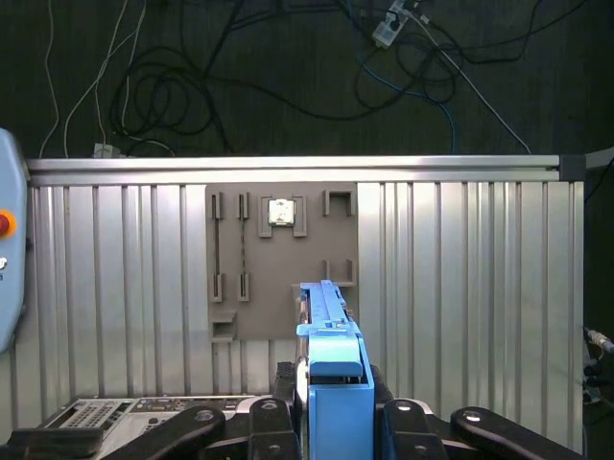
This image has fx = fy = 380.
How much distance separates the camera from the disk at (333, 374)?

Around 121 mm.

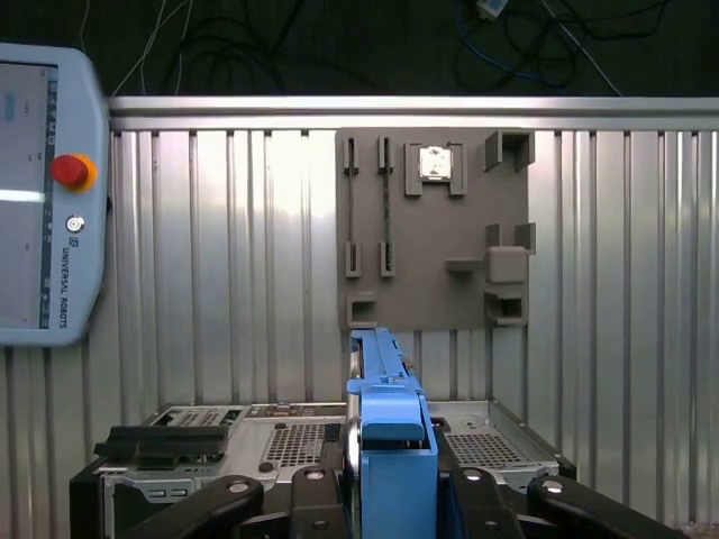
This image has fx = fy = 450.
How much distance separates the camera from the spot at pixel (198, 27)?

Around 1290 mm.

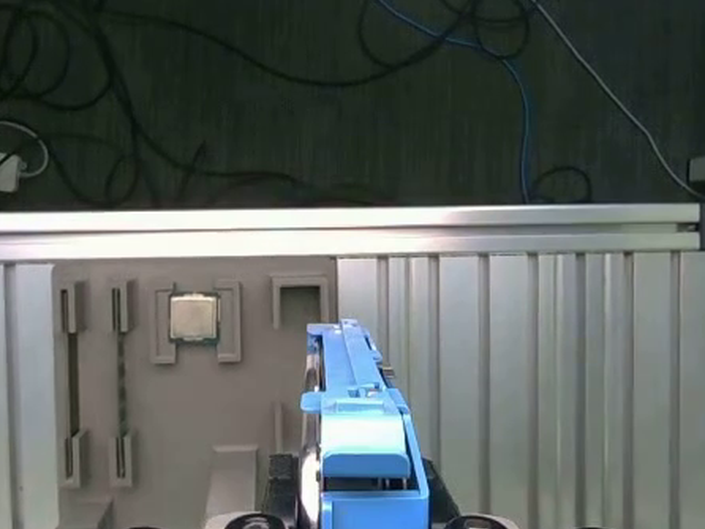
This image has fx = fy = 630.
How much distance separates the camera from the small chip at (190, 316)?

Around 447 mm.

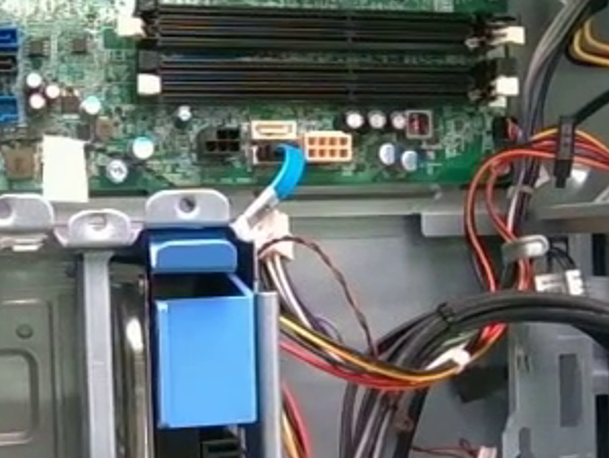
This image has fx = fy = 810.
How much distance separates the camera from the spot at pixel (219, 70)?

Around 310 mm.

